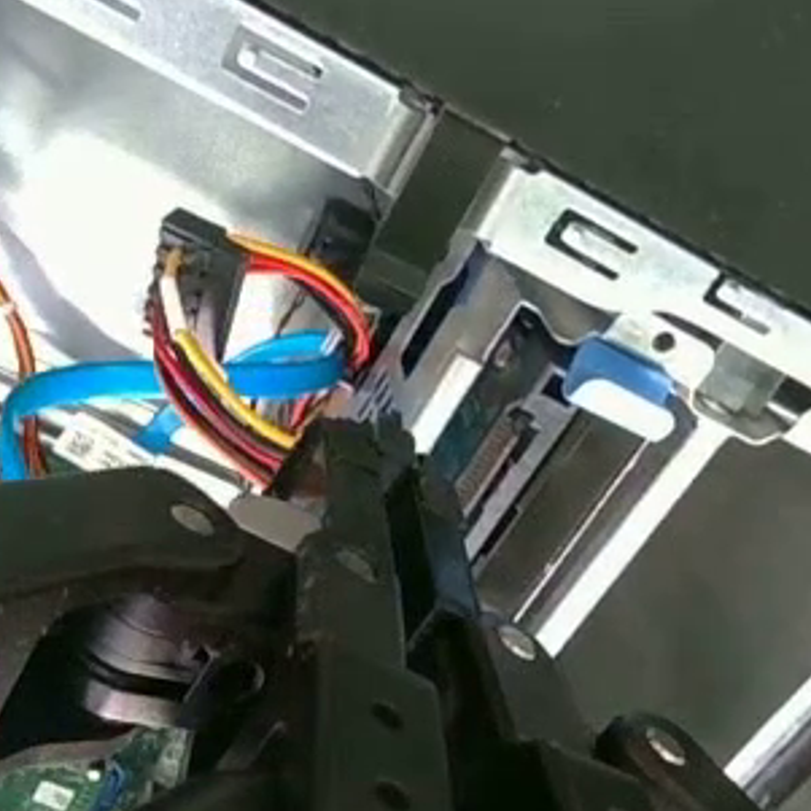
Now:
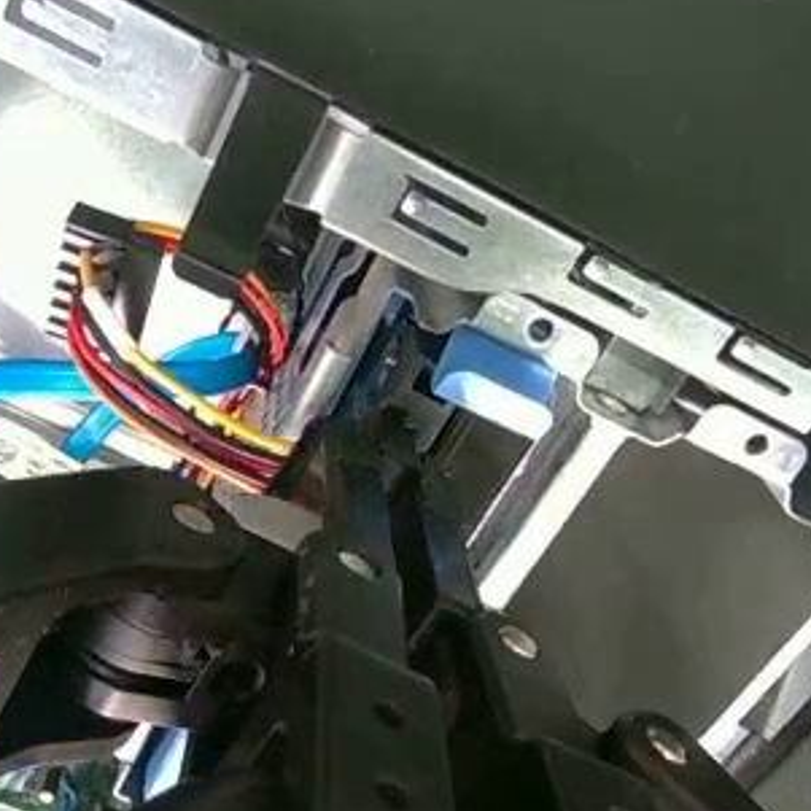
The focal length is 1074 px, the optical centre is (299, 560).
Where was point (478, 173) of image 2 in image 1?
[635, 209]
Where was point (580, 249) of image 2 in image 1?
[715, 274]
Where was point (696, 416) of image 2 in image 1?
[788, 417]
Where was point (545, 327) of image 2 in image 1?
[668, 339]
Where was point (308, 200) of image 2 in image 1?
[477, 229]
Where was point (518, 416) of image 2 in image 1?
[638, 418]
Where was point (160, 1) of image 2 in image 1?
[367, 54]
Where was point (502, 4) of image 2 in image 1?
[671, 62]
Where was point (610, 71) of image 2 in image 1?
[759, 121]
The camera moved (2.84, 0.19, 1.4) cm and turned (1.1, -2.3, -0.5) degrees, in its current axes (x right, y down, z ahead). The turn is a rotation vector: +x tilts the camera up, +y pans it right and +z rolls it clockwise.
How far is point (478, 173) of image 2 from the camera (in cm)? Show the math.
Match in image 1: (635, 209)
Lens distortion: small
Corrected for the turn = (635, 209) rotated by (-1.1, 2.3, 0.5) degrees = (684, 230)
Shift in x = 684 - 478 = 206 px
Pixels from centre = 684 - 299 = 385 px
Depth = (focal length * move right - pixels from centre * move ahead) / shift = (1074 * 2.84 - 385 * 1.4) / 206 = (3050.16 - 539) / 206 = 2511.16 / 206 = 12.2 cm
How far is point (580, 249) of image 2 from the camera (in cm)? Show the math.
Match in image 1: (715, 274)
Lens distortion: small
Corrected for the turn = (715, 274) rotated by (-1.1, 2.3, 0.5) degrees = (766, 295)
Shift in x = 766 - 580 = 186 px
Pixels from centre = 766 - 299 = 467 px
Depth = (focal length * move right - pixels from centre * move ahead) / shift = (1074 * 2.84 - 467 * 1.4) / 186 = (3050.16 - 653.8) / 186 = 2396.36 / 186 = 12.9 cm
